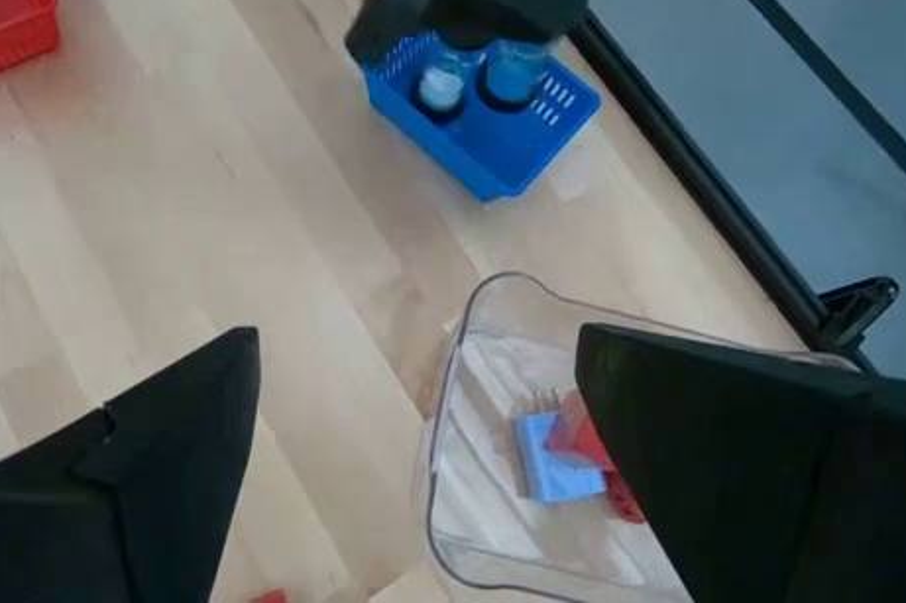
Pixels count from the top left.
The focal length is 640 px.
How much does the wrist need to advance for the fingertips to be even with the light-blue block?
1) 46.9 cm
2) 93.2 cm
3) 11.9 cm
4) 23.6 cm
4) 23.6 cm
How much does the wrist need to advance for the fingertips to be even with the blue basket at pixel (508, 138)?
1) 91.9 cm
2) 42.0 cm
2) 42.0 cm
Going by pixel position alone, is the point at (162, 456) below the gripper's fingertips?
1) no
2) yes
2) yes
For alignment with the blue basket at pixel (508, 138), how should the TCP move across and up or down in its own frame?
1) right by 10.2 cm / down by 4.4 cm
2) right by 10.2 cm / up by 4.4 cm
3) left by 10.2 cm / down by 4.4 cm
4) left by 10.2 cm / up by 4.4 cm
1) right by 10.2 cm / down by 4.4 cm
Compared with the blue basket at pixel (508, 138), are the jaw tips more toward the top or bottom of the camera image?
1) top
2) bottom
2) bottom
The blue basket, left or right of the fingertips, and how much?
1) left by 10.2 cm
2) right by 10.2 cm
2) right by 10.2 cm
